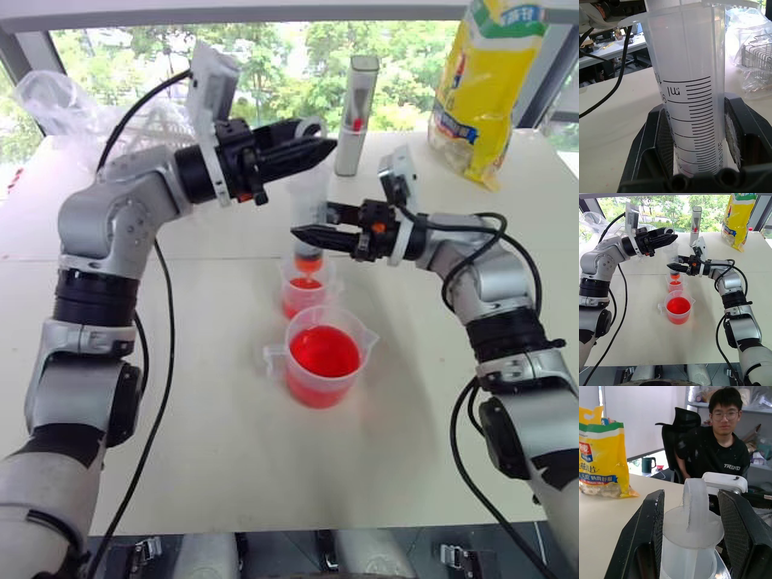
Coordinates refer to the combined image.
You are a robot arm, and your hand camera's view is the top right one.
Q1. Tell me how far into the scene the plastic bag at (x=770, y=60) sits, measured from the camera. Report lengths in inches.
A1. 13.2 inches.

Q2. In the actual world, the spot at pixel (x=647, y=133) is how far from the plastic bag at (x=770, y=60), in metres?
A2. 0.358 metres.

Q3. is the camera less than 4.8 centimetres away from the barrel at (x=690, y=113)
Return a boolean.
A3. False

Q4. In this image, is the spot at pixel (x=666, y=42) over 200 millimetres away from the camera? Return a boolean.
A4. False

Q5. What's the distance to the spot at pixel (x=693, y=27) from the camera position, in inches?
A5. 2.4 inches.

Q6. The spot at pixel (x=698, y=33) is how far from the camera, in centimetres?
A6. 6.3 centimetres.

